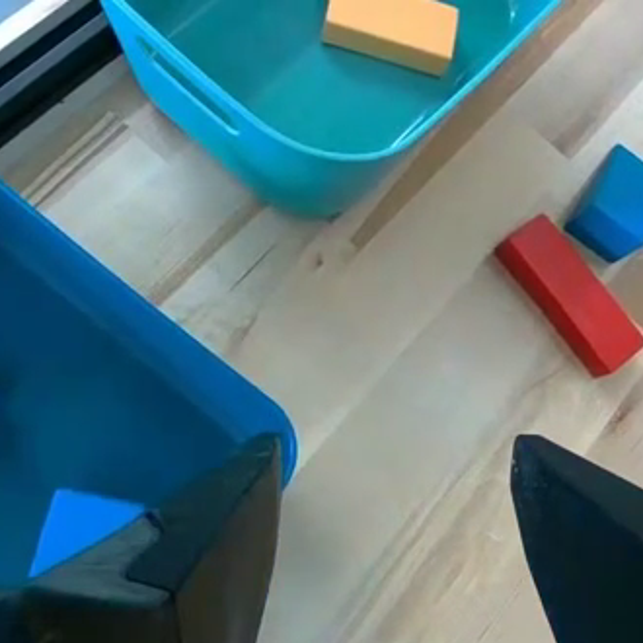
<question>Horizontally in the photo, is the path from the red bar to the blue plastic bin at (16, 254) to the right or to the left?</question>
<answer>left</answer>
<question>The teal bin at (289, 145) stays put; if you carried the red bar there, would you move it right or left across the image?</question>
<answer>left</answer>
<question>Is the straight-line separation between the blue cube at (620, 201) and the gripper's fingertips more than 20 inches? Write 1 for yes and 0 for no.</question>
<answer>0</answer>
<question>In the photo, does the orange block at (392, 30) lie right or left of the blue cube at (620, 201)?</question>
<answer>left</answer>
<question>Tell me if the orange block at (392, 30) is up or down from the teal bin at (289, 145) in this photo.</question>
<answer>up</answer>
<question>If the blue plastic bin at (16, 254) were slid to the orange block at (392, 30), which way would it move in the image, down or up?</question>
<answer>up</answer>
